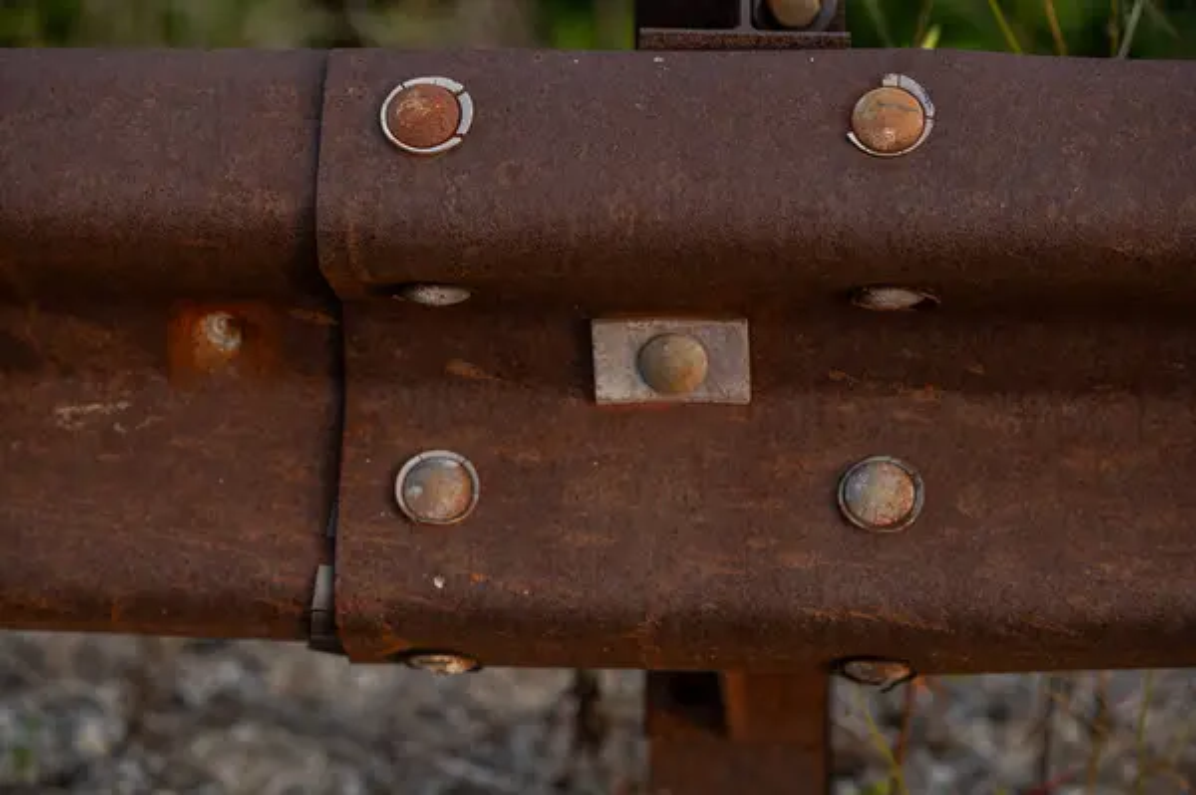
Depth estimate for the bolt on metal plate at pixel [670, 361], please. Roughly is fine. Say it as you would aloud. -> four feet
